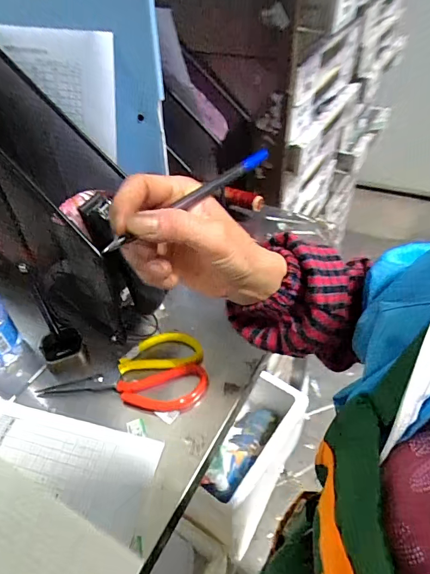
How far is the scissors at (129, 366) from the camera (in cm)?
47.4
